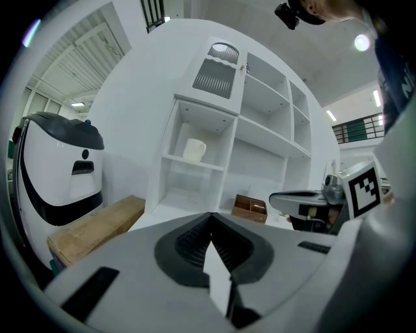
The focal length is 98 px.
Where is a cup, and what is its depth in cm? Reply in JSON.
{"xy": [193, 149], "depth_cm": 40.9}
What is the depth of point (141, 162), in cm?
63.5
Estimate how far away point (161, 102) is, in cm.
65.2
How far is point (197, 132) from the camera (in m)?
0.648
